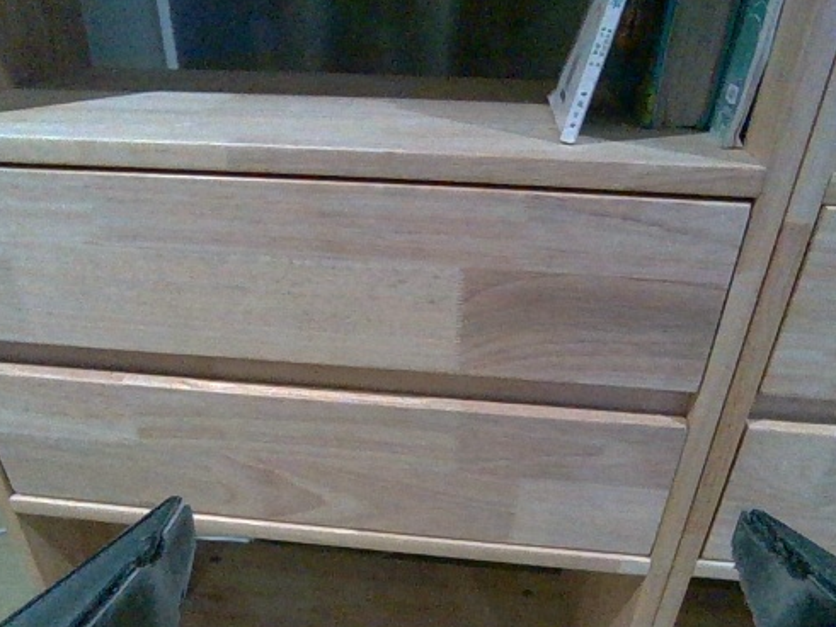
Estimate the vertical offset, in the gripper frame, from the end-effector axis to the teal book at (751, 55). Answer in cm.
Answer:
4.0 up
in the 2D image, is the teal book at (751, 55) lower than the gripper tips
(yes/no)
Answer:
no
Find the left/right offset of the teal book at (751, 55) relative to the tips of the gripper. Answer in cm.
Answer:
19.6 to the right
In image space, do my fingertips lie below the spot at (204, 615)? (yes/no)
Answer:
no
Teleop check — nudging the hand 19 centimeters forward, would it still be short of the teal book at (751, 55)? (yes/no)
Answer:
yes
